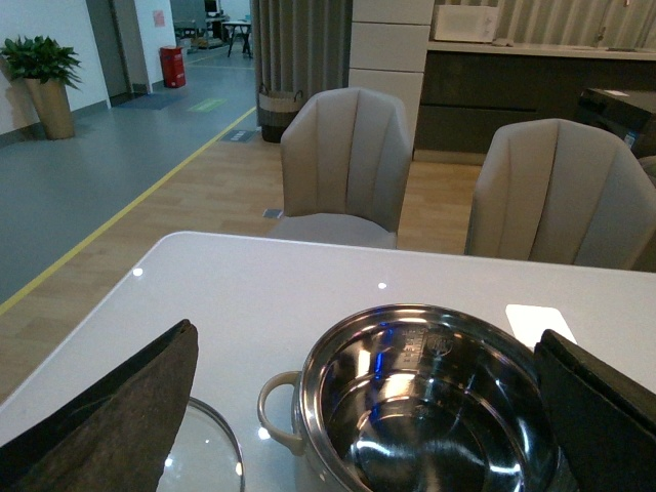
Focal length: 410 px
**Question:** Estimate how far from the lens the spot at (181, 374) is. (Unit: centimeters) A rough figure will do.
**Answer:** 9 centimeters

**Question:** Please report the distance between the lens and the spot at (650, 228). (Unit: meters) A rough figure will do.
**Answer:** 1.06 meters

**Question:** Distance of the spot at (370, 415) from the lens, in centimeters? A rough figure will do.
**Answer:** 44 centimeters

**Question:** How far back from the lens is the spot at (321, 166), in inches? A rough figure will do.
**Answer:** 62 inches

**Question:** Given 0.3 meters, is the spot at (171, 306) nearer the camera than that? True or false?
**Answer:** false

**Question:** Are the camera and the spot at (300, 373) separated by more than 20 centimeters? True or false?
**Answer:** true

